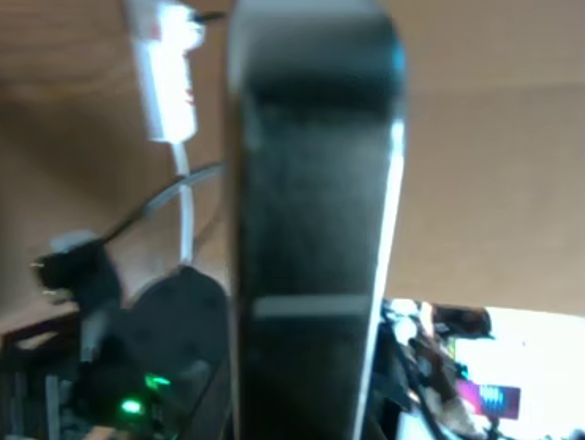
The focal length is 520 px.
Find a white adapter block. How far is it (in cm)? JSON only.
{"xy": [166, 34], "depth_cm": 53.9}
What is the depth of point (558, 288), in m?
0.88
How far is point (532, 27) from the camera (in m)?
0.78
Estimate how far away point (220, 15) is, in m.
0.72
